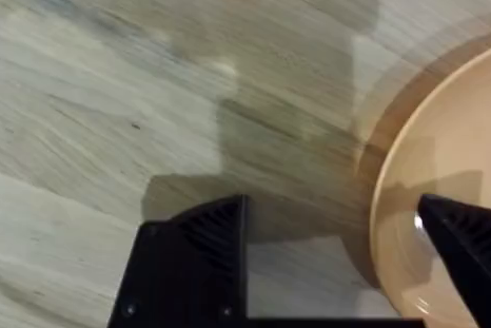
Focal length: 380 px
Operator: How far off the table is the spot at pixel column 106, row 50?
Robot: Its height is 0.0 cm.
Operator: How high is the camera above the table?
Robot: It's 19.8 cm up.
